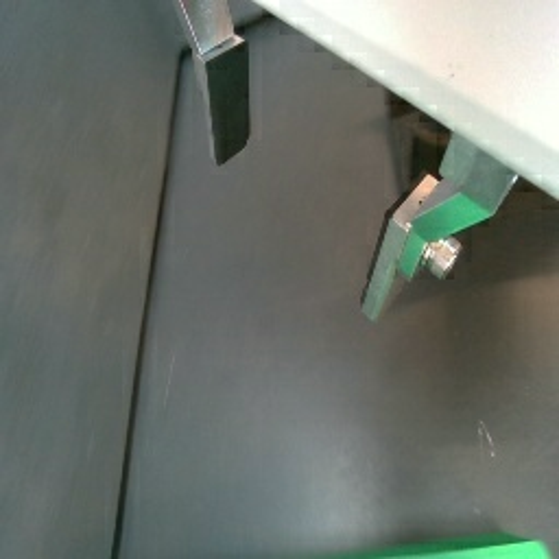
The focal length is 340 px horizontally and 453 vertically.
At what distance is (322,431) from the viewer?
0.212 meters

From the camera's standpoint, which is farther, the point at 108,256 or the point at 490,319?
the point at 108,256

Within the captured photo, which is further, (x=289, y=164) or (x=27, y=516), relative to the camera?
(x=289, y=164)

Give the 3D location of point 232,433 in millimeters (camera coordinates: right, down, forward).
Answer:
(-27, 76, 229)

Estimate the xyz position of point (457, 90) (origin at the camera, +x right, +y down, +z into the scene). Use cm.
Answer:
(3.6, -2.8, 6.6)

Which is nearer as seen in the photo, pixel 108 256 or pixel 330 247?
pixel 330 247

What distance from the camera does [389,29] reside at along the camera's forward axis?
0.071 metres

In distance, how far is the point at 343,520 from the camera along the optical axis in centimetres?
19.2

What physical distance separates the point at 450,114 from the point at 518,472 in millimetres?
172

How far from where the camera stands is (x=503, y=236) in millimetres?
215

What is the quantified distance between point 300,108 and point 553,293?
0.706ft

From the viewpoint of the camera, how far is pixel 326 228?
258 mm

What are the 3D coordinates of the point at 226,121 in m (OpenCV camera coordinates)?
(-0.023, -0.058, 0.164)

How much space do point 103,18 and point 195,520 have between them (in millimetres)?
354

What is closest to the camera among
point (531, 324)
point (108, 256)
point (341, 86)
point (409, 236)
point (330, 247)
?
point (409, 236)

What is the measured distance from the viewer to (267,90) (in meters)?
0.328

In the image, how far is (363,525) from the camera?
0.189 m

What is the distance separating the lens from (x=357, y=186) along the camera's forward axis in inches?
10.29

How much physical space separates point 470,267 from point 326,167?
0.120 m

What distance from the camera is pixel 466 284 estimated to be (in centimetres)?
21.3

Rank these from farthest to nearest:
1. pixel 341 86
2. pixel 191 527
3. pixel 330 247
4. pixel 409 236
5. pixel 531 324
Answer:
pixel 341 86, pixel 330 247, pixel 191 527, pixel 531 324, pixel 409 236

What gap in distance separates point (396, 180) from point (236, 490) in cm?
19.6

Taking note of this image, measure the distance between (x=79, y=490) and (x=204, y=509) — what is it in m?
0.083
